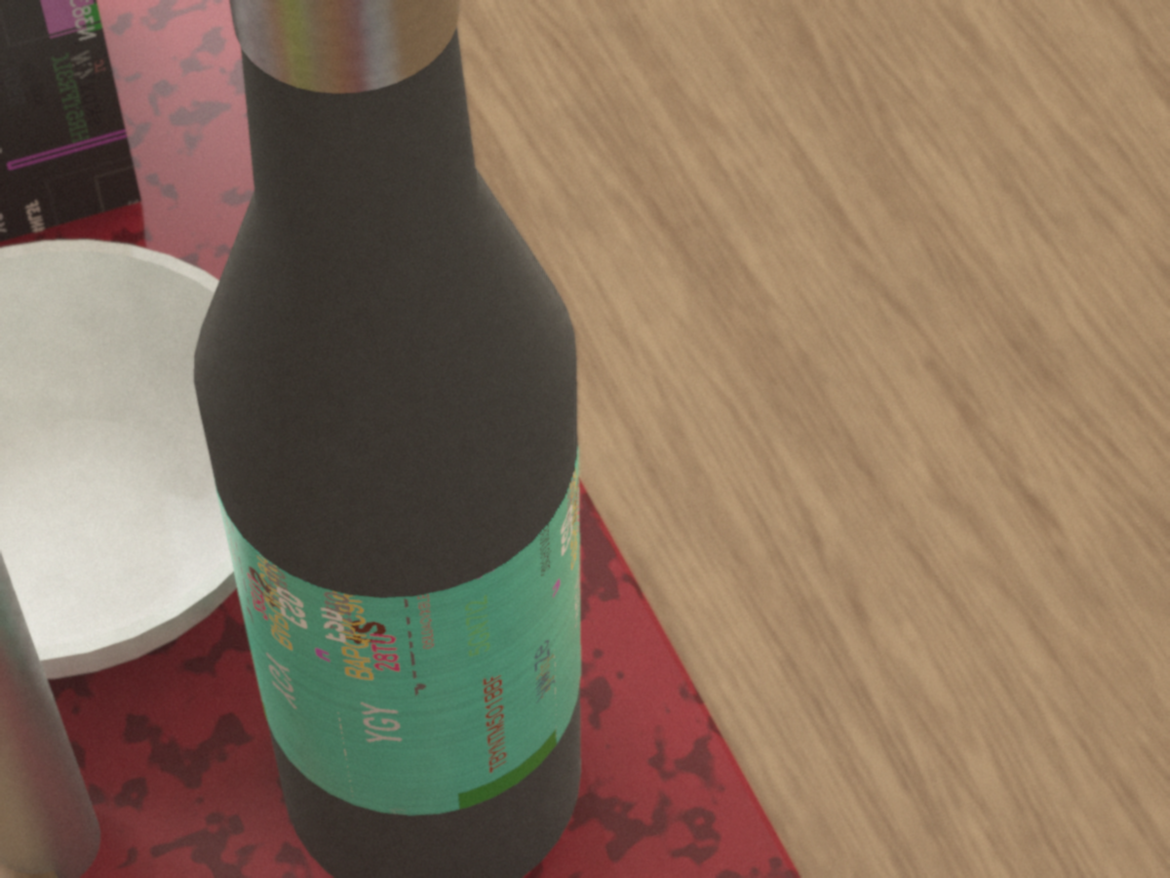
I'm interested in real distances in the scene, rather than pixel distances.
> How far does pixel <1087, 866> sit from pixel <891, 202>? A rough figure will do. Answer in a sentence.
My estimate is 53 cm.
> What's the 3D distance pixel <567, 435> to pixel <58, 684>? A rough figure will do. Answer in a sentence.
My estimate is 17 cm.
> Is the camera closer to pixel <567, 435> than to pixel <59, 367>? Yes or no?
yes
